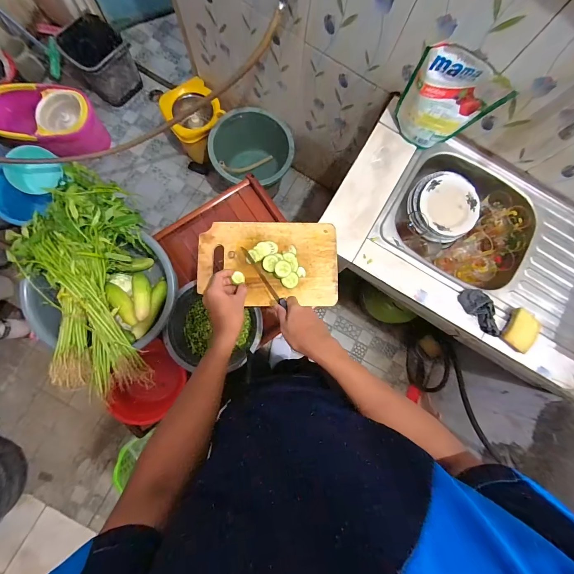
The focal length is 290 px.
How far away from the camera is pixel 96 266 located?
0.607m

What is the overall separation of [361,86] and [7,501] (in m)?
1.973

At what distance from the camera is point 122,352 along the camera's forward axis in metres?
0.615

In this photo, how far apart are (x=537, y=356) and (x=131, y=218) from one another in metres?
1.062

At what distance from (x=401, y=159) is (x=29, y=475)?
1.848 m

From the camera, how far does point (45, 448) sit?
1.196m

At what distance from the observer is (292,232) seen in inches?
24.52

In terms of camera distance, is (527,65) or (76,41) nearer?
(527,65)

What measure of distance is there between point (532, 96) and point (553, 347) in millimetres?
616

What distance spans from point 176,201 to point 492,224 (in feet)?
4.346

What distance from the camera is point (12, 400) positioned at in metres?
1.251

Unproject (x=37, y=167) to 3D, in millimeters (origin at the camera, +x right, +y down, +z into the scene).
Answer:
(-980, -468, 1124)

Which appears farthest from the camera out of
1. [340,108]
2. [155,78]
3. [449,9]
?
[155,78]

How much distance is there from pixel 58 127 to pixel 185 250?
3.420 ft

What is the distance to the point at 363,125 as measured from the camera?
98.3 cm

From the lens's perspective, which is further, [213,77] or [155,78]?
[155,78]

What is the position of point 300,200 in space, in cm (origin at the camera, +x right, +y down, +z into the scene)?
(6.7, -44.7, 147.8)

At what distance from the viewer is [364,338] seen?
4.548ft

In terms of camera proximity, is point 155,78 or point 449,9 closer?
point 449,9

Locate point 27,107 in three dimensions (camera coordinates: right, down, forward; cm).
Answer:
(-118.6, -82.3, 130.9)

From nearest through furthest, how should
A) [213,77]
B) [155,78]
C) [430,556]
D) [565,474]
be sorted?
[430,556], [565,474], [213,77], [155,78]

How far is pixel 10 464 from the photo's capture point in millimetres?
1138

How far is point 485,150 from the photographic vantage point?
0.820m
